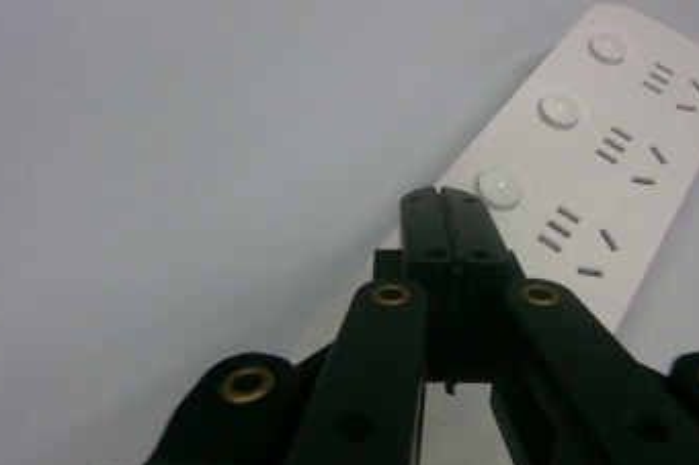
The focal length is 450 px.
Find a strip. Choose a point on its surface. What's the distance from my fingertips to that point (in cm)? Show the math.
Where the fingertips would meet: pixel (425, 226), depth ≈ 10.8 cm
Strip: pixel (628, 154), depth ≈ 15.5 cm
Ahead = object depth - fingertip depth = 15.5 - 10.8 = 4.7 cm
Right of the fingertips ≈ 7.3 cm
Down from the fingertips ≈ -2.7 cm
Straight-line distance = sqrt(ahead^2 + right^2 + down^2) = sqrt(4.7^2 + 7.3^2 + (-2.7)^2) = 9.1 cm
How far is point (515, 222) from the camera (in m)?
0.139
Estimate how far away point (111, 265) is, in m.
0.152
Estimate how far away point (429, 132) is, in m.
0.189
